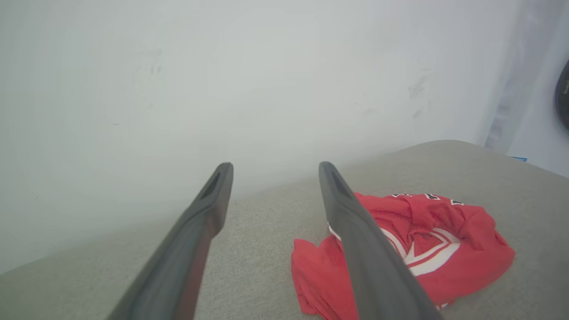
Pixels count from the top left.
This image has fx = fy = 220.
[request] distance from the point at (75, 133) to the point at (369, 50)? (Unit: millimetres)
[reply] About 715 millimetres.
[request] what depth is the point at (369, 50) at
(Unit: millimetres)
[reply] About 588 millimetres.
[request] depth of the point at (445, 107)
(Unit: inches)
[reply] About 30.9 inches.
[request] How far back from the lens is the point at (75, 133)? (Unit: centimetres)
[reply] About 41.8 centimetres.
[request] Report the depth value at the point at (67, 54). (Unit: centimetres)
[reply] About 37.1 centimetres.
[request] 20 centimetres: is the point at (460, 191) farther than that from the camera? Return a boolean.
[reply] True
